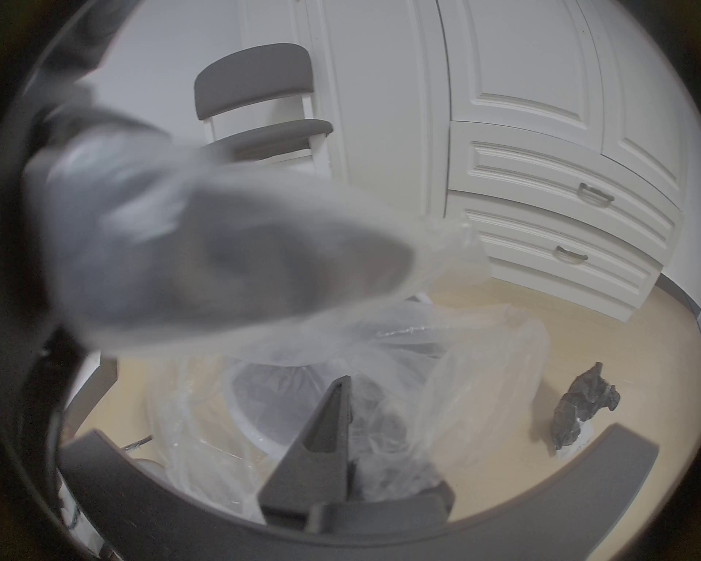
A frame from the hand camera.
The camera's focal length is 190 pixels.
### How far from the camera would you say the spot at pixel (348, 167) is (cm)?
58.9

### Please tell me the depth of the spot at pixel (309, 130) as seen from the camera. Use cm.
22.8

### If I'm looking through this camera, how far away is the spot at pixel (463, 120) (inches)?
13.0

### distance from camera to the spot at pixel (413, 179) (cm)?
49.9

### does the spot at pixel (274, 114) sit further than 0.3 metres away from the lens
Yes.

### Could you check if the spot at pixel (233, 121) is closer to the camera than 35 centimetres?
No.

